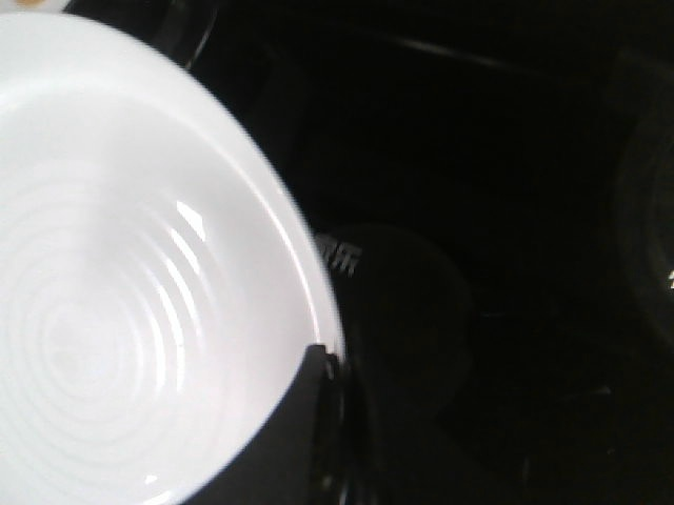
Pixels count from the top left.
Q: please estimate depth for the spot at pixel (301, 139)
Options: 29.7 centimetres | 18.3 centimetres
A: 29.7 centimetres
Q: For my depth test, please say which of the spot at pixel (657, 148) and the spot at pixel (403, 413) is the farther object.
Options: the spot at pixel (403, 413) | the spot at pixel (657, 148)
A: the spot at pixel (657, 148)
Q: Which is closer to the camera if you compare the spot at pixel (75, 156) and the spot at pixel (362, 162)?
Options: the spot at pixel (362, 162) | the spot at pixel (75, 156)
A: the spot at pixel (75, 156)
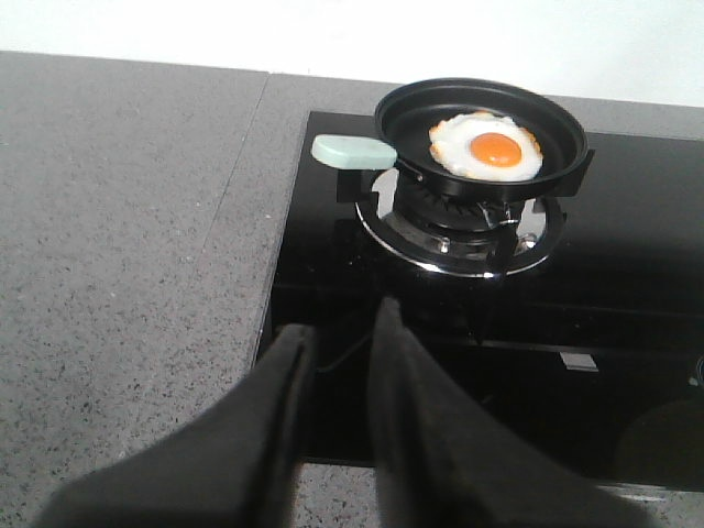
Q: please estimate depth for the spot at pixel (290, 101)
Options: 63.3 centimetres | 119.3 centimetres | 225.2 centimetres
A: 63.3 centimetres
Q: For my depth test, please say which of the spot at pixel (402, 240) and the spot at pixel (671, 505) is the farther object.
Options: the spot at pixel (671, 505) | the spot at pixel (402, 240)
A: the spot at pixel (402, 240)
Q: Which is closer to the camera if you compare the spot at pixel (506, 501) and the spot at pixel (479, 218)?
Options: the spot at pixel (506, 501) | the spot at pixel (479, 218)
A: the spot at pixel (506, 501)
